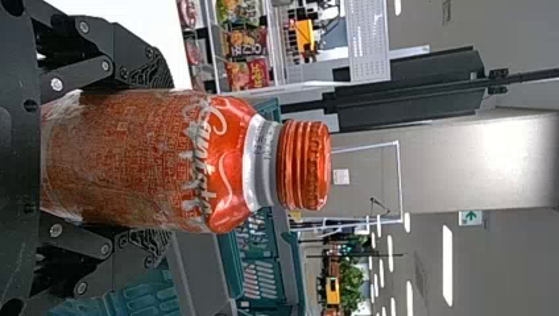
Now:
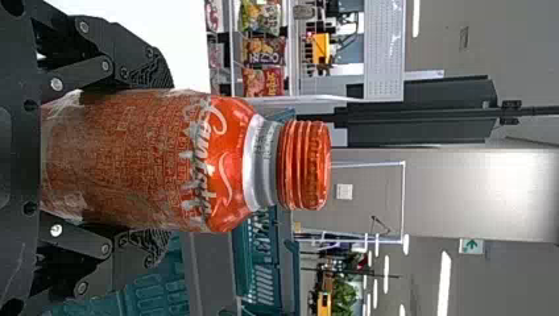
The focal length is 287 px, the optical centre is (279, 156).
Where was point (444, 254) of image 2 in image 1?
[445, 228]
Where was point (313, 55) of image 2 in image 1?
[297, 43]
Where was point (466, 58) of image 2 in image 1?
[450, 31]
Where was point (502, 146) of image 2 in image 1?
[493, 116]
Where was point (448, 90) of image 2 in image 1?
[435, 64]
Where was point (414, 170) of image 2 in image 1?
[408, 149]
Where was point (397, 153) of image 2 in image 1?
[389, 133]
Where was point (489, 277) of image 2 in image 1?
[490, 245]
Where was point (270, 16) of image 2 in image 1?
[248, 6]
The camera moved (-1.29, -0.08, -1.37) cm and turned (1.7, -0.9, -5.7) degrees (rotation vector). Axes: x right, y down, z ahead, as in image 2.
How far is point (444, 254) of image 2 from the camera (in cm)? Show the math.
In image 1: (445, 228)
Lens distortion: small
Corrected for the turn = (445, 228) rotated by (-1.7, 0.9, 5.7) degrees = (444, 255)
Disparity in y = 255 - 254 = 1 px, too small to triangulate
Estimated depth ≈ 413.7 cm
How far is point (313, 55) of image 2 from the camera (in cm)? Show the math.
In image 1: (297, 43)
Lens distortion: small
Corrected for the turn = (297, 43) rotated by (-1.7, 0.9, 5.7) degrees = (312, 55)
Disparity in x = 312 - 313 = -1 px, too small to triangulate
Estimated depth ≈ 736.5 cm
